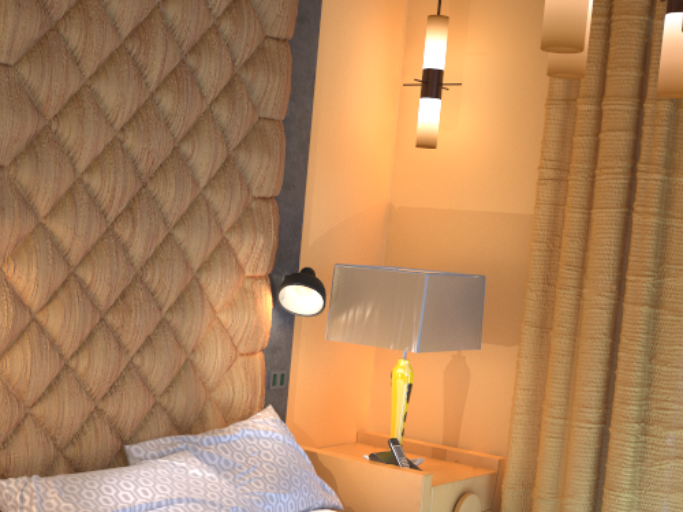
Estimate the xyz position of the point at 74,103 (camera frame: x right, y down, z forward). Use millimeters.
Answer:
(-820, -470, 3712)

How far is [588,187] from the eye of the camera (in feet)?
15.4

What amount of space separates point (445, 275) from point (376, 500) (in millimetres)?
891

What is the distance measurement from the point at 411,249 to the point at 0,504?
7.83 feet

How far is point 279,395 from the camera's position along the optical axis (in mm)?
4751

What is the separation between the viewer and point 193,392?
425cm

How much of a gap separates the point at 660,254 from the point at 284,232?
1.40m

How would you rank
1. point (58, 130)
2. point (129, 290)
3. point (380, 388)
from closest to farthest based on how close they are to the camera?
point (58, 130) → point (129, 290) → point (380, 388)

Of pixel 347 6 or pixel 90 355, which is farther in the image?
pixel 347 6

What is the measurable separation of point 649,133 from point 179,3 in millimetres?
1776

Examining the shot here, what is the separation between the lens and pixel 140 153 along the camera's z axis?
395 centimetres

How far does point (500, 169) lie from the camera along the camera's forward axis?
5106 millimetres

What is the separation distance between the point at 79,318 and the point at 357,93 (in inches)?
72.7

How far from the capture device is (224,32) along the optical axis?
4277 millimetres

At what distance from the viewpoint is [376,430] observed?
539 centimetres

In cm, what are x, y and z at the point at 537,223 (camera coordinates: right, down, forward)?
(76, -12, 479)

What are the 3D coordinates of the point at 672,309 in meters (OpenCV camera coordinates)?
(1.21, 0.20, 4.53)

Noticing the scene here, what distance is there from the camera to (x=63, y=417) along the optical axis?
12.2 ft

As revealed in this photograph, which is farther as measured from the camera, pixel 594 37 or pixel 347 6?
pixel 347 6

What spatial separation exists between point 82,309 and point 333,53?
173 centimetres

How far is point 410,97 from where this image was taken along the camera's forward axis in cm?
536

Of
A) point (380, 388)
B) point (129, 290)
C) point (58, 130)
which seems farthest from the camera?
point (380, 388)

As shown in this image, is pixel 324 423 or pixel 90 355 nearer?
pixel 90 355
